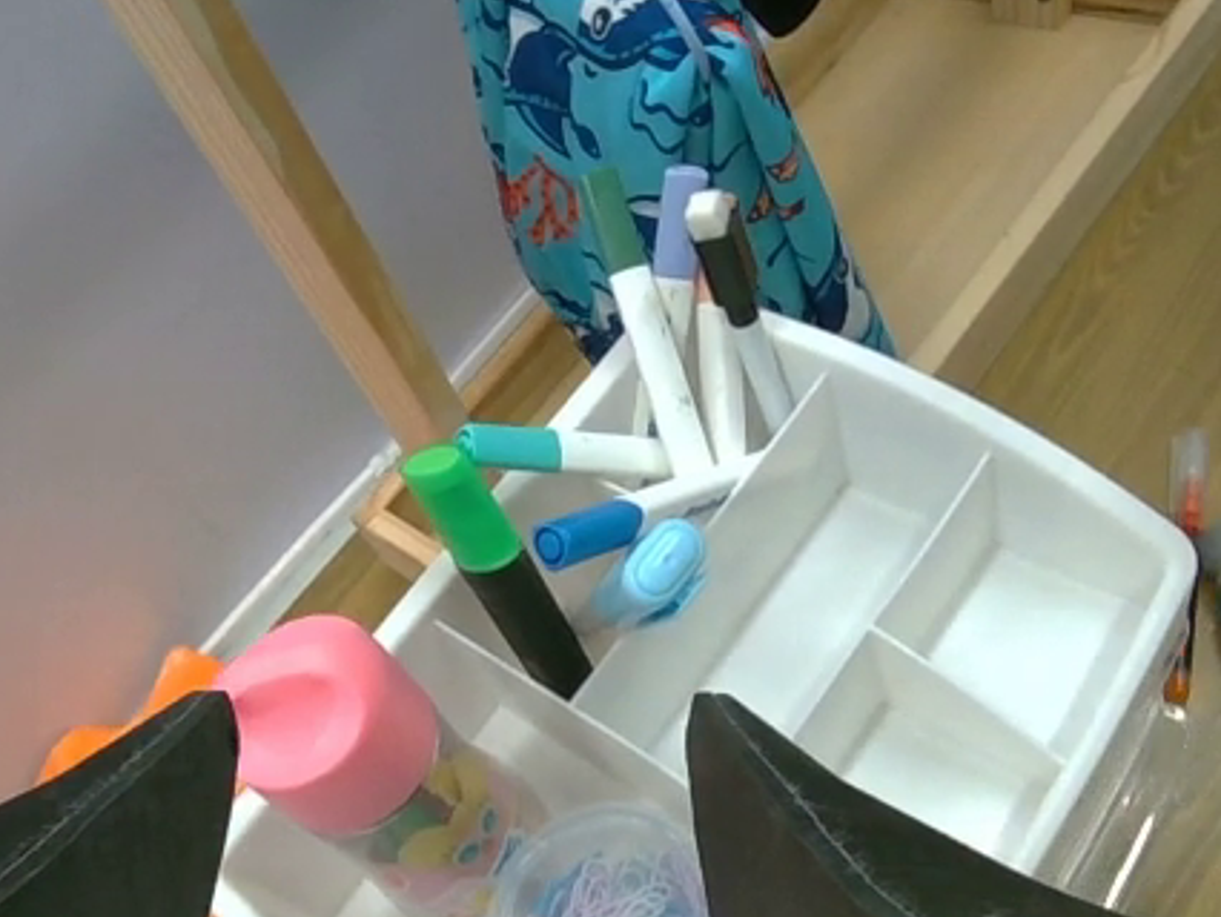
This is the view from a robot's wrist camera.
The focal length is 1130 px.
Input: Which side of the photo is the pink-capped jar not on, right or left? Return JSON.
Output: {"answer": "right"}
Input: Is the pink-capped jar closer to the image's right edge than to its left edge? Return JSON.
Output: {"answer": "no"}
